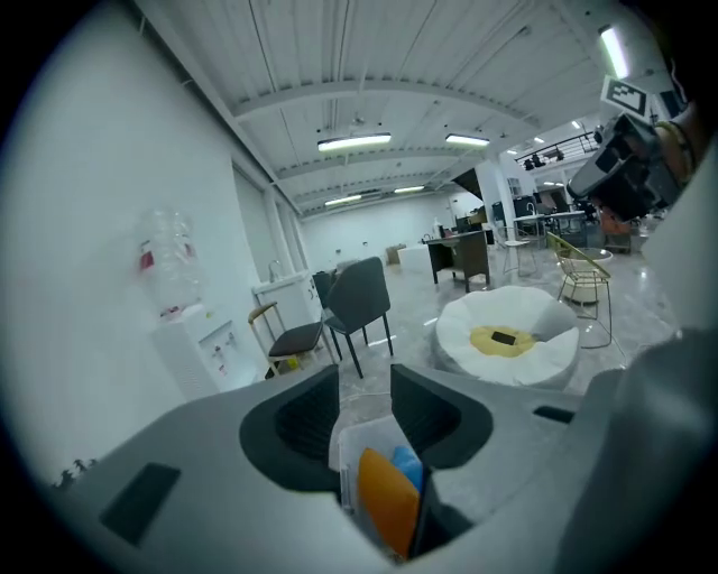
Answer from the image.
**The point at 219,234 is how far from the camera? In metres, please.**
~1.100 metres

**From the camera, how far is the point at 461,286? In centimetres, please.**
~231.9 centimetres

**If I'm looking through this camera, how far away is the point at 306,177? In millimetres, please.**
~3326 millimetres

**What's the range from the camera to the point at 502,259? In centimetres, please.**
~302.8 centimetres

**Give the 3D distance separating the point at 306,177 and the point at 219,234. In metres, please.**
~2.978 metres

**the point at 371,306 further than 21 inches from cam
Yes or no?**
yes

